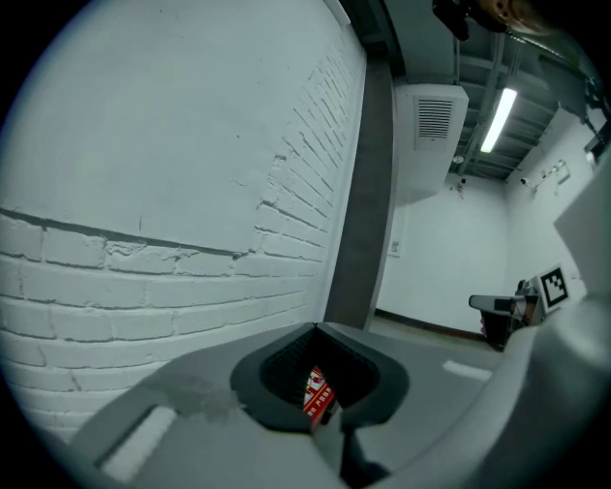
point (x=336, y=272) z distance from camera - 66.9 cm
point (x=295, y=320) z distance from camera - 54.5 cm
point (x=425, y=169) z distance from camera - 175.8 cm
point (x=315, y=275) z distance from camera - 60.6 cm
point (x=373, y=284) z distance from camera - 57.4 cm
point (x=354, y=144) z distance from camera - 69.2 cm
